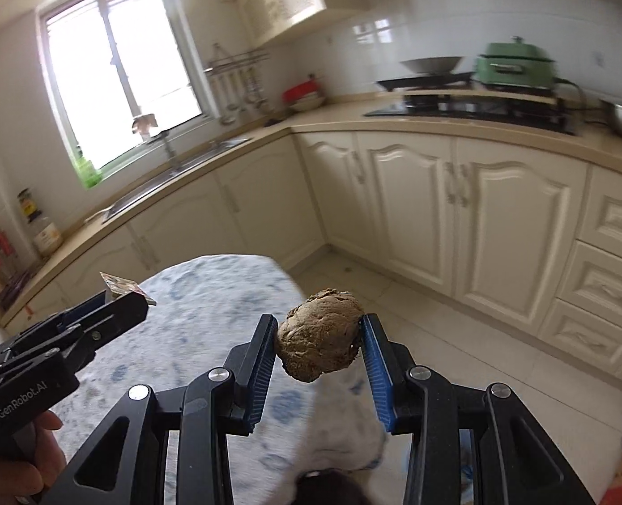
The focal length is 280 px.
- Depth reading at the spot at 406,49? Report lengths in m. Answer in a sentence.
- The depth of the spot at 406,49 is 1.060 meters.
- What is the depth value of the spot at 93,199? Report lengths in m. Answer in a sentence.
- The spot at 93,199 is at a depth of 1.208 meters.
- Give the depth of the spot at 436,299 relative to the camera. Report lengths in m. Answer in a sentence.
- The distance between the camera and the spot at 436,299 comes out to 1.134 meters.
